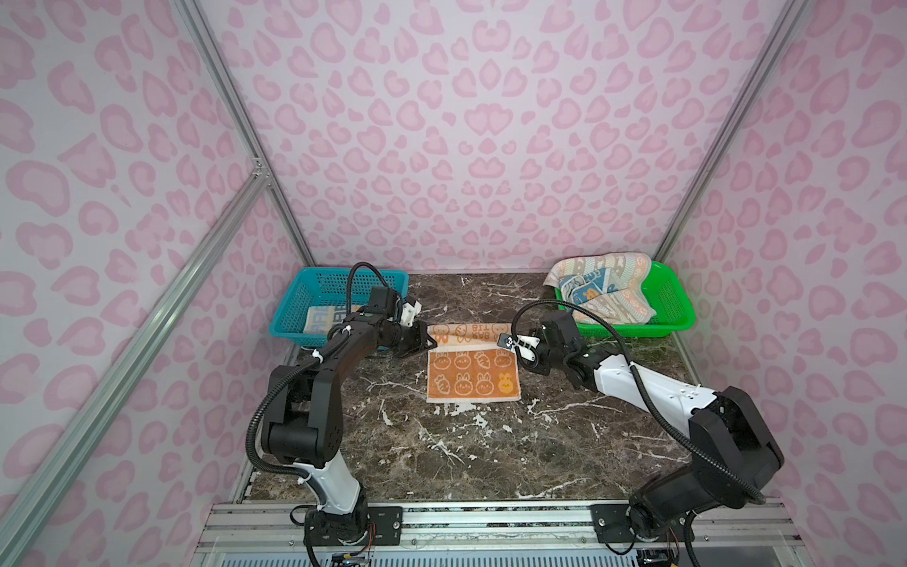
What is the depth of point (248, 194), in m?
0.86
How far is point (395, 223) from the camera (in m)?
1.12
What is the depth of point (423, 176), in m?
1.00
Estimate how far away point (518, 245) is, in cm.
118.8
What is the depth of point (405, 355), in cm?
85.0
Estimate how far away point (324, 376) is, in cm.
49.0
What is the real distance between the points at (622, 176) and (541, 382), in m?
0.62
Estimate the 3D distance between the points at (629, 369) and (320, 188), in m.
0.93
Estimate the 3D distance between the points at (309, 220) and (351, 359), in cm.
68.3
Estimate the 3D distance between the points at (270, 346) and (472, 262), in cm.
68.1
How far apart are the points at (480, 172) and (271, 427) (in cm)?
79.9
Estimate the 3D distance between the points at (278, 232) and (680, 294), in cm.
121.8
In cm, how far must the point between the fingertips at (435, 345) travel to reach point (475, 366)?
14.9
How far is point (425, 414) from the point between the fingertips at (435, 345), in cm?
17.9
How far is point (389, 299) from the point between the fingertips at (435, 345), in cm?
20.1
